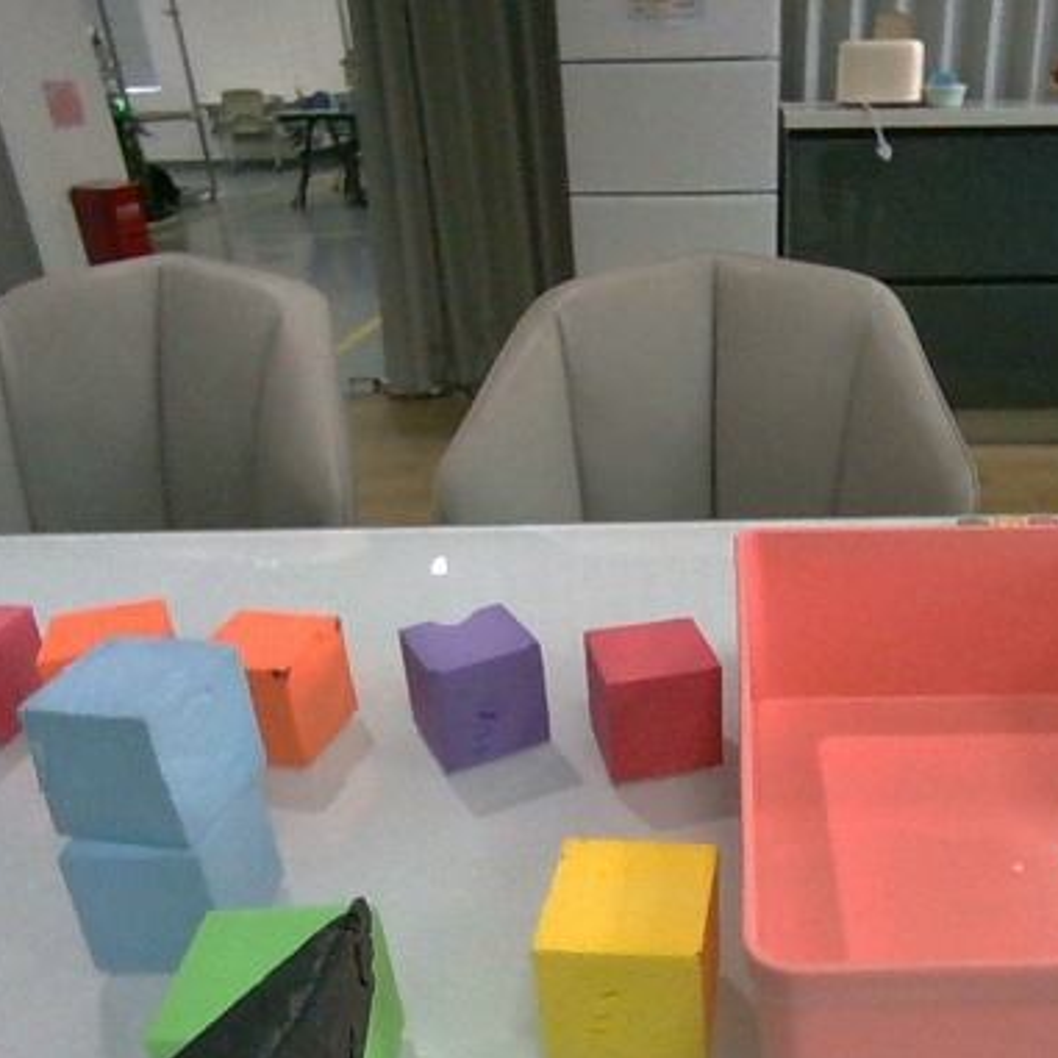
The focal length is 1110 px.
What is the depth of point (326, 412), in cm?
103.1
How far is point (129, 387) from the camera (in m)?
1.089
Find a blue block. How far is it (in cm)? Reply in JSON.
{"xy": [143, 734], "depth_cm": 39.8}
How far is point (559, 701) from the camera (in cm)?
64.9
